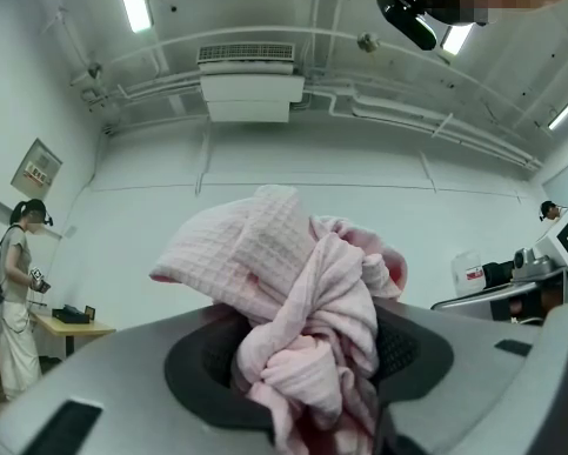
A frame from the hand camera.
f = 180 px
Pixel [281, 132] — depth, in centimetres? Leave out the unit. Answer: 207.8
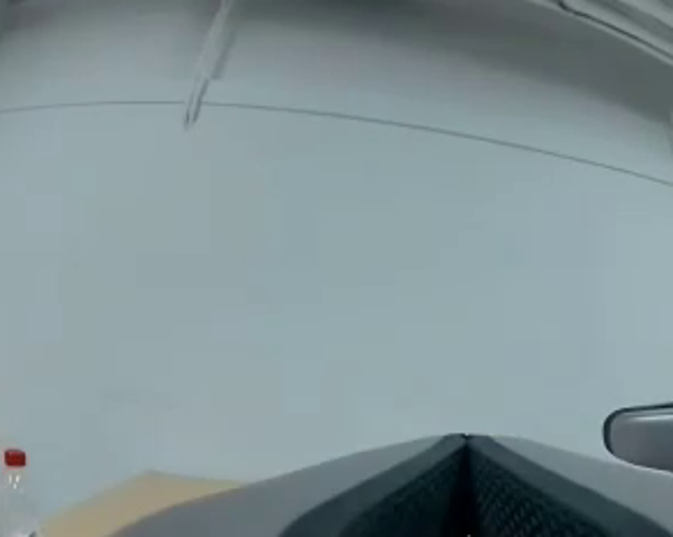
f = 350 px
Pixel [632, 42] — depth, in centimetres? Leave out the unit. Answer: 124.8
